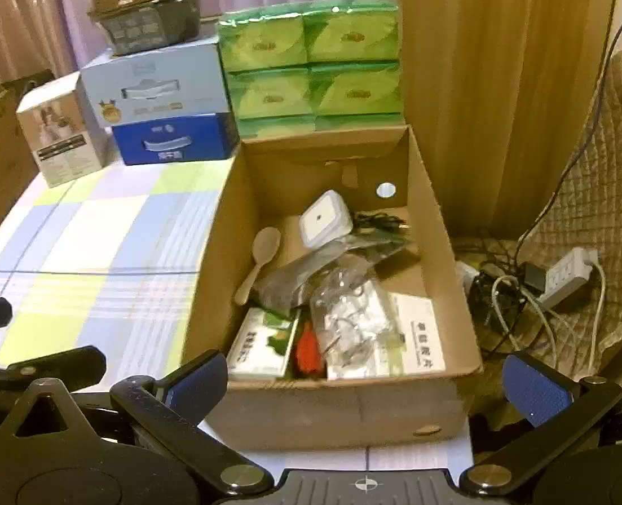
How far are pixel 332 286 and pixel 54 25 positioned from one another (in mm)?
1784

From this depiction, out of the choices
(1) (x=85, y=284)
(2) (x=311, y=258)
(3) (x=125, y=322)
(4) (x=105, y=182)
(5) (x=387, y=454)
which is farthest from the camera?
(4) (x=105, y=182)

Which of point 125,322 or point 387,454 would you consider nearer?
point 387,454

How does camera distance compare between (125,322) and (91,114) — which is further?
(91,114)

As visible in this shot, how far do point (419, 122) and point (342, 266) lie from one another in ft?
1.861

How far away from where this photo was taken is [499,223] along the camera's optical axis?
1043mm

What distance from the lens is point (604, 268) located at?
0.658 meters

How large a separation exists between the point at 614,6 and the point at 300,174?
29.99 inches

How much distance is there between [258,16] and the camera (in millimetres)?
537

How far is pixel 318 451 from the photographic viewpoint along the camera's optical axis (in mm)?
351

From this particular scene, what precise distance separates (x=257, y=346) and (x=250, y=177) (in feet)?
0.811

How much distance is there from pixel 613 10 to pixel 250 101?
0.768 m

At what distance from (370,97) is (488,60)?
0.348 m

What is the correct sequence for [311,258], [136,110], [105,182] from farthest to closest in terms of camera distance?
[105,182], [136,110], [311,258]

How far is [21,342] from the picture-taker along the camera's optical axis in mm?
484

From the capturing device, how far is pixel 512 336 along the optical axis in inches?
29.48

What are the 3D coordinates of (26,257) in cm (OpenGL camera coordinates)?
(-49.7, -0.9, -61.1)

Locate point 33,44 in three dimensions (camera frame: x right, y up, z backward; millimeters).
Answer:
(-1321, 942, -1466)

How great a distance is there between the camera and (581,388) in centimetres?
8.0

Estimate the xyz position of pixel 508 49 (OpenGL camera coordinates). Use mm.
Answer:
(389, 415, -716)

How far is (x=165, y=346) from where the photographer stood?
0.462 metres

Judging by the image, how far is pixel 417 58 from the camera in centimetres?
75.5

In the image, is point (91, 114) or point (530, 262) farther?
point (530, 262)
